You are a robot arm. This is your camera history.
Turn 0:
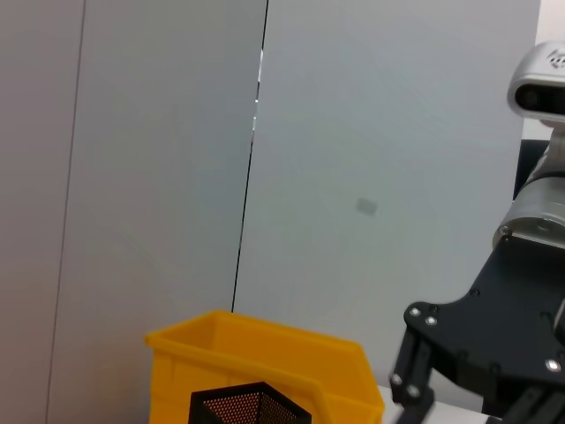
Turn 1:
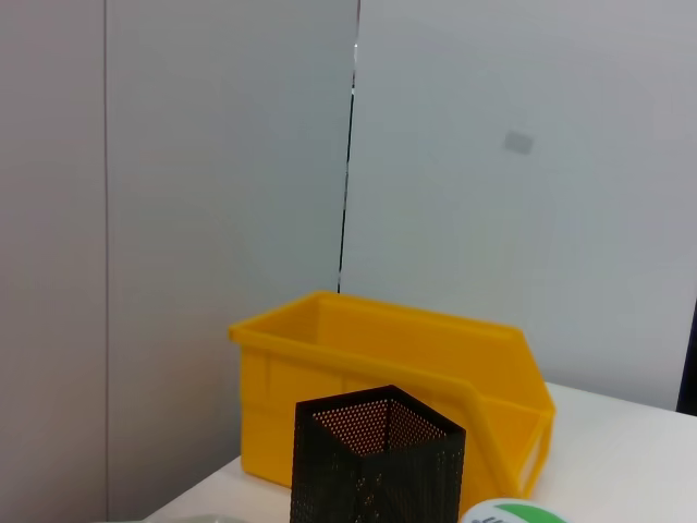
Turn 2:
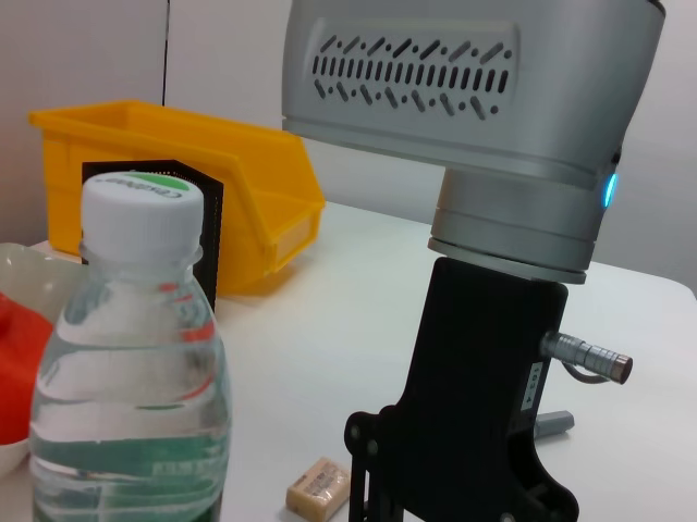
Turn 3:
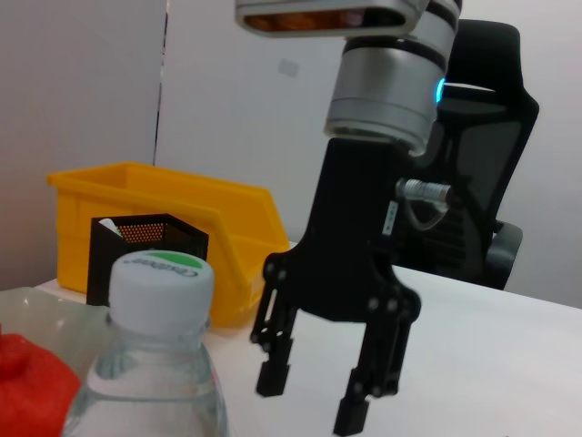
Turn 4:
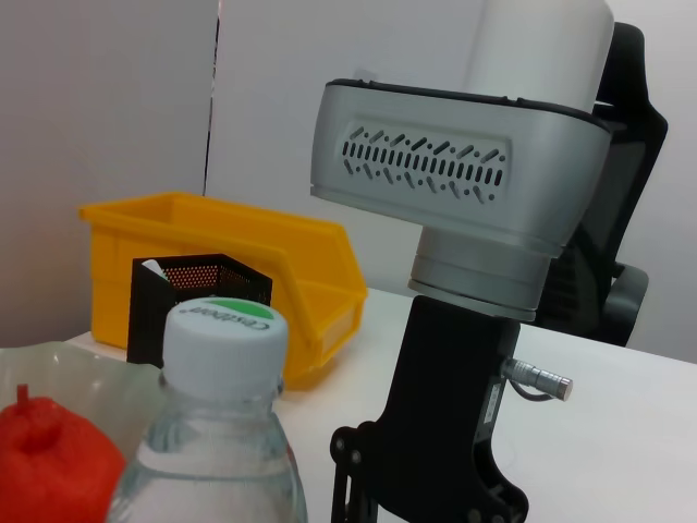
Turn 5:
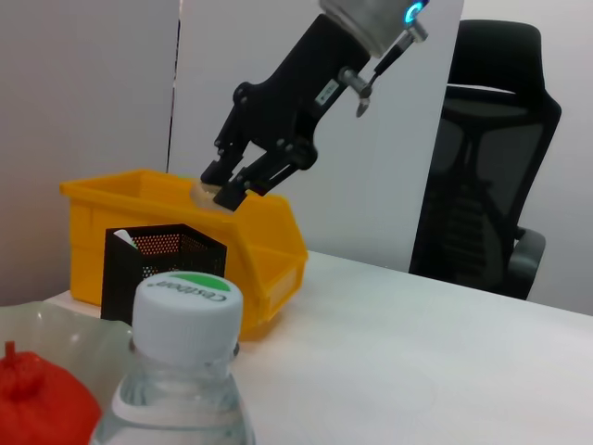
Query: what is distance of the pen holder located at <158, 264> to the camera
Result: 406 mm
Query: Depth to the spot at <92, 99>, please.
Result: 670 mm
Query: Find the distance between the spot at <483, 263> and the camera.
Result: 1684 mm
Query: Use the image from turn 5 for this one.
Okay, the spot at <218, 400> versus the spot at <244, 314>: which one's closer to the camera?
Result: the spot at <218, 400>
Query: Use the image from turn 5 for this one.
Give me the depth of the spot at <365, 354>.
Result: 541 mm
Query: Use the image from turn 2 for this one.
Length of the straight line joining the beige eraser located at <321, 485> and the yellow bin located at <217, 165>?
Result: 260 mm
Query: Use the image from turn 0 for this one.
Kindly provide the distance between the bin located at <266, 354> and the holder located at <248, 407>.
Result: 150 mm
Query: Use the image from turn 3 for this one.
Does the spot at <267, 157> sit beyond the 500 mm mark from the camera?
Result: yes
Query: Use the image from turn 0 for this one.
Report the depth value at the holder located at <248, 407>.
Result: 462 mm
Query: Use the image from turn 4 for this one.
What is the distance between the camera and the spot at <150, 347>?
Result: 437 mm
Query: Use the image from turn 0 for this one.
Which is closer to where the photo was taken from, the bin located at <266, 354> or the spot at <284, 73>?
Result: the bin located at <266, 354>
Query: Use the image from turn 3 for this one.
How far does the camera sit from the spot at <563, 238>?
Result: 2223 mm
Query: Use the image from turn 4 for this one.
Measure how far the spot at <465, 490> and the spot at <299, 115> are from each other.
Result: 670 mm
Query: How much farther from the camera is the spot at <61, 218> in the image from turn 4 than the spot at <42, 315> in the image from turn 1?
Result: 209 mm
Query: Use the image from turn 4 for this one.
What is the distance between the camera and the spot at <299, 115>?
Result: 849 mm
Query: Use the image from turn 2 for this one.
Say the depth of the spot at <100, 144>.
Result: 523 mm
